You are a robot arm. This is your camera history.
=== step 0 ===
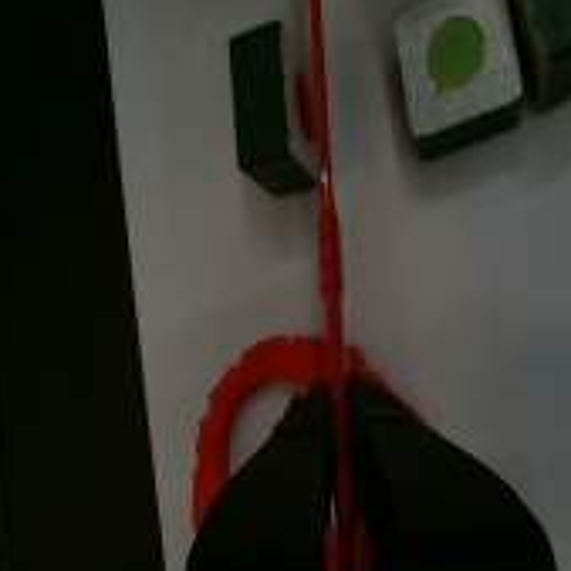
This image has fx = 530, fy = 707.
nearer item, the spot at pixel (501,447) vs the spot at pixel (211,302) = spot at pixel (501,447)
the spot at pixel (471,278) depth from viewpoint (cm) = 19.2
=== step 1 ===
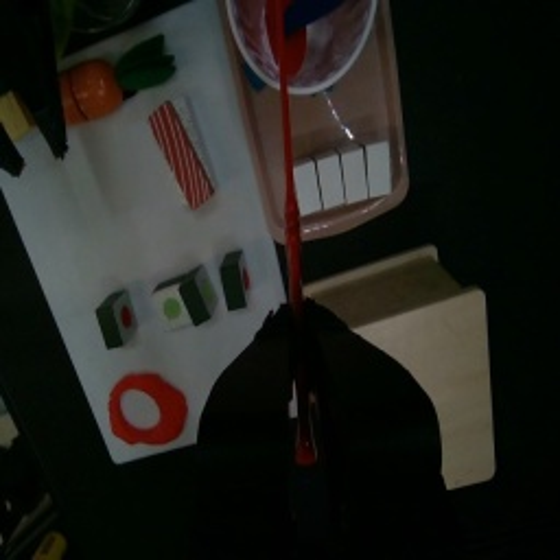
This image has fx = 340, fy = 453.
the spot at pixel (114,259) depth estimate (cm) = 38.1
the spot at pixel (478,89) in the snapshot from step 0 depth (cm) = 17.5
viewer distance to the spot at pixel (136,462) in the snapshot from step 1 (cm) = 45.5
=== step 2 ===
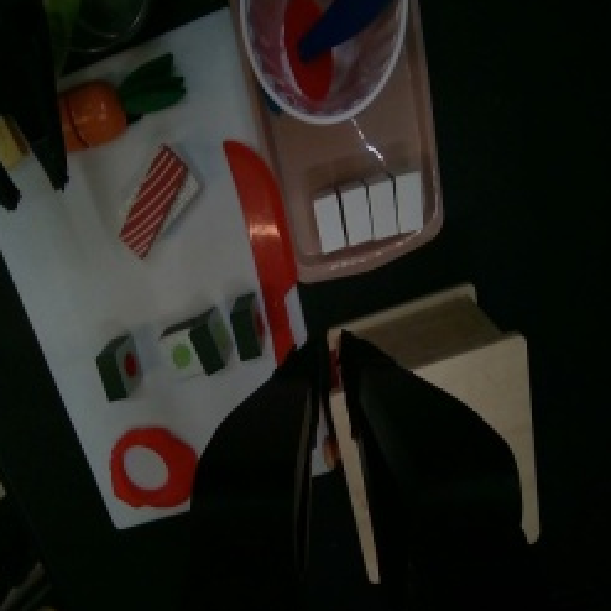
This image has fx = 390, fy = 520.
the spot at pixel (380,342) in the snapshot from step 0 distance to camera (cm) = 20.2
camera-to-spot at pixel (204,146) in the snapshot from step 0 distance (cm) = 23.9
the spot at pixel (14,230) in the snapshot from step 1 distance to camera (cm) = 37.7
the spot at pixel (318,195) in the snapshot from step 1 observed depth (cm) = 32.7
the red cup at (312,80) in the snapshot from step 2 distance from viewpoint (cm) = 31.1
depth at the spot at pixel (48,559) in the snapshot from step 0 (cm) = 25.2
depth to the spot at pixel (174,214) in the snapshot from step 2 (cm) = 34.6
